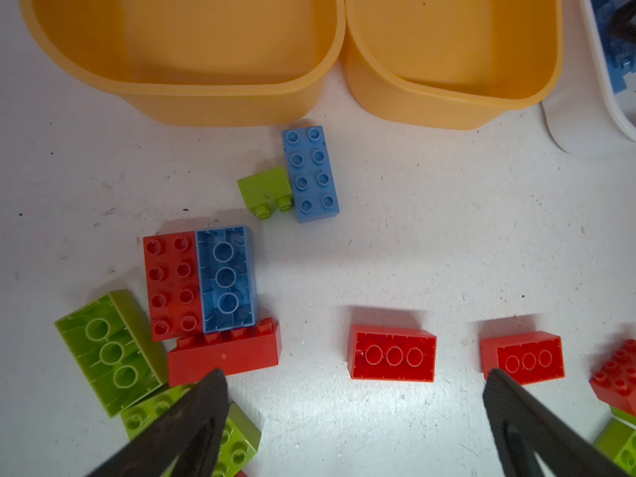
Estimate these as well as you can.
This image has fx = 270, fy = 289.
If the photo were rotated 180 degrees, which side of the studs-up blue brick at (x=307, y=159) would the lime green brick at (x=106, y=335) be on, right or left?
Right.
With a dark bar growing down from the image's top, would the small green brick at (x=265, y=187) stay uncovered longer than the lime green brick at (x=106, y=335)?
No.
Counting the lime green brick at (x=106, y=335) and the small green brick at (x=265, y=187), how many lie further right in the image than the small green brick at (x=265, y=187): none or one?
None.
